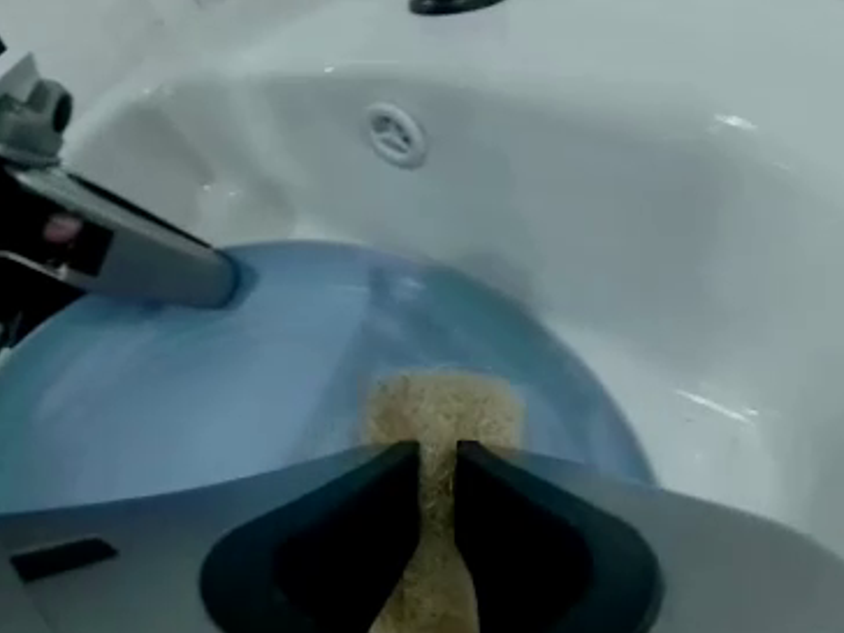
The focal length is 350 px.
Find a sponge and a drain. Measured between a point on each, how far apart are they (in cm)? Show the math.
Sponge: pixel (453, 416), depth ≈ 12.1 cm
Drain: pixel (397, 135), depth ≈ 13.6 cm
Offset across the image ≈ 11.0 cm
Depth offset = 13.6 - 12.1 = 1.5 cm
Distance = √(offset across the image² + depth offset²) = √(11.0² + 1.5²) = 11.1 cm
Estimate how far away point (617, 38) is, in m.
0.09
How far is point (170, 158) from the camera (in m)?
0.25
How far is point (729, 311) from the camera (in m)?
0.10
